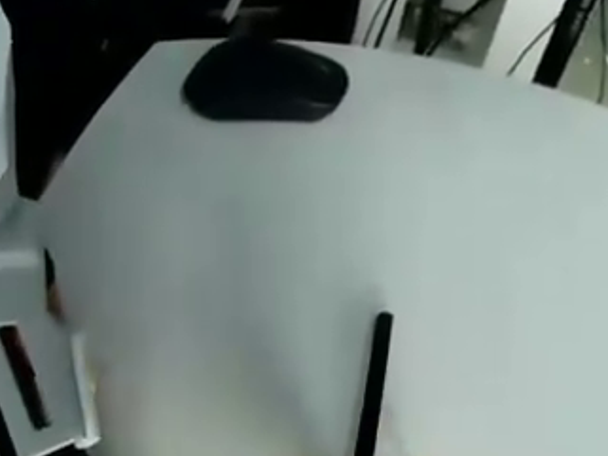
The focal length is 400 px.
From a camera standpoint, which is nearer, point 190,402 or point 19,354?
point 19,354

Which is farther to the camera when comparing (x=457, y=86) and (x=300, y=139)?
(x=457, y=86)

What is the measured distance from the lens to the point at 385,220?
18.5 centimetres

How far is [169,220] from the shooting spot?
0.182m

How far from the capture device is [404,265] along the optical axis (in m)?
0.169

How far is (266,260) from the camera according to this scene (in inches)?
6.64

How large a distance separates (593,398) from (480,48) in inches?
74.12

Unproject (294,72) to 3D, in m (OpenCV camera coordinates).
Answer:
(-0.007, -0.088, 0.216)

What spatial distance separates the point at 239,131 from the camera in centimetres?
22.3

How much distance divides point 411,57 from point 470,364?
0.245 meters

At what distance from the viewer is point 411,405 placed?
0.427 ft

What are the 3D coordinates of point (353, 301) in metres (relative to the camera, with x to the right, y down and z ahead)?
(0.020, 0.029, 0.157)

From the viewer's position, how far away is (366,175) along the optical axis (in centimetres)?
20.3

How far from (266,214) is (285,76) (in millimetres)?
85

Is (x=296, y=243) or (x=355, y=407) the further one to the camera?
(x=296, y=243)

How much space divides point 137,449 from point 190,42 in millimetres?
299

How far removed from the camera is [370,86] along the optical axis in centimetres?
26.0

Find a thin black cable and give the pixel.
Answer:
(374, 369)
